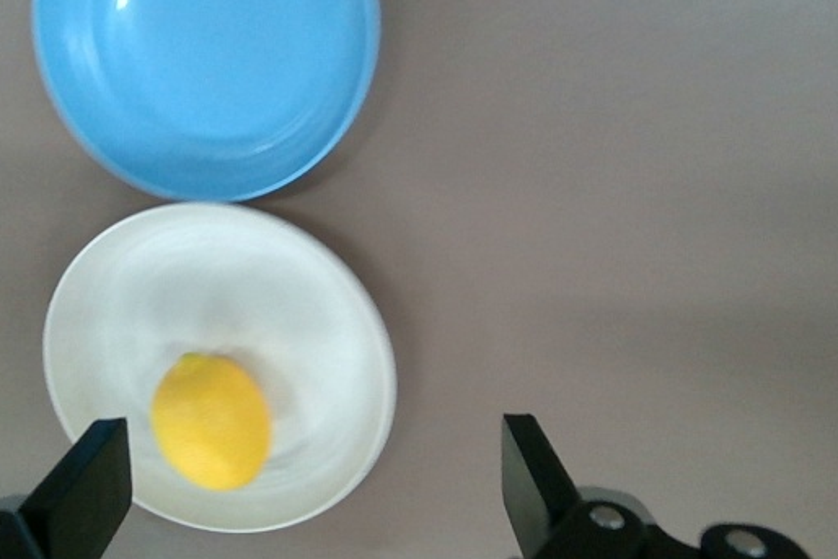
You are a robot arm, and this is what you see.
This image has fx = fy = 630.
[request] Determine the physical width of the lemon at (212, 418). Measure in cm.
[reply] 8.2 cm
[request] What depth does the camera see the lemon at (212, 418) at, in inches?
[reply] 14.4 in
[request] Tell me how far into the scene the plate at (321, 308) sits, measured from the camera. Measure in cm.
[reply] 39.2 cm
